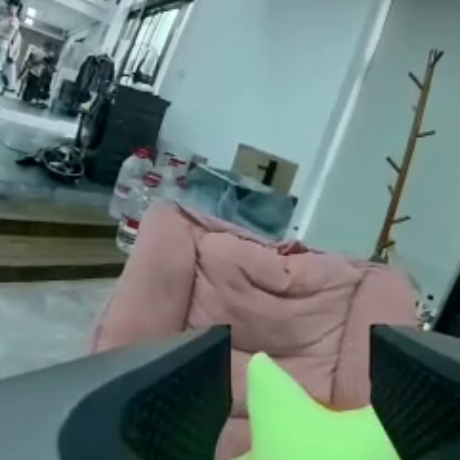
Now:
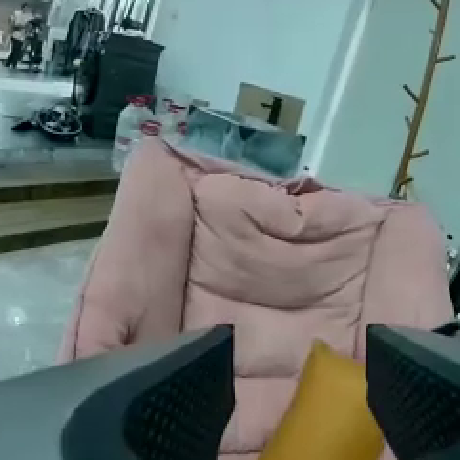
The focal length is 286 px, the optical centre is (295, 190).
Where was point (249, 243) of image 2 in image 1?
[242, 295]
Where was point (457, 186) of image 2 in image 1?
[438, 249]
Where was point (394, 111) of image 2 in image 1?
[378, 180]
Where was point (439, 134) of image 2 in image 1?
[418, 203]
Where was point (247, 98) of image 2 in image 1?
[244, 159]
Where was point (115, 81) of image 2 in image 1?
[121, 130]
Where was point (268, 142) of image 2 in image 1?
[261, 202]
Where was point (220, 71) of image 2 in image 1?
[221, 132]
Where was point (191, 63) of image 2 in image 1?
[195, 122]
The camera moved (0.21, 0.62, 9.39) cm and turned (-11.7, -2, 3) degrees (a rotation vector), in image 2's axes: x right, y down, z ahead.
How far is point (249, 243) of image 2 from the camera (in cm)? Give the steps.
Same point in image 1: (242, 295)
Lens distortion: too large to triangulate
Estimated depth: about 48.3 cm
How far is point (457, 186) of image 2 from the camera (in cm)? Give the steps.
Same point in image 1: (438, 249)
Lens distortion: too large to triangulate
Estimated depth: about 142.8 cm
